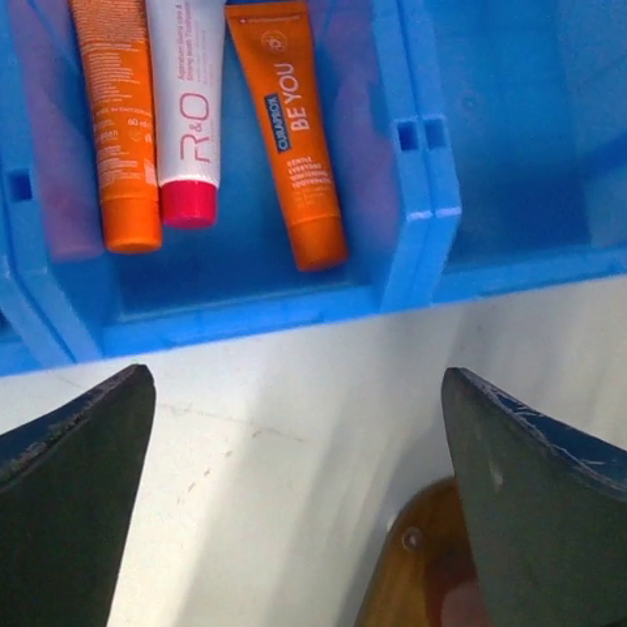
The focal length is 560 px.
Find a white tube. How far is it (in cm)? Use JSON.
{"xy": [199, 29], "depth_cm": 29.3}
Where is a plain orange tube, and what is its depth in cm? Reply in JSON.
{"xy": [123, 29], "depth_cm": 29.5}
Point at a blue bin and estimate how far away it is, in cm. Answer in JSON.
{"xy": [549, 136], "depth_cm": 33.8}
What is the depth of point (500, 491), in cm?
10.5
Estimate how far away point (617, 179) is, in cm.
30.9
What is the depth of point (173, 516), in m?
0.308
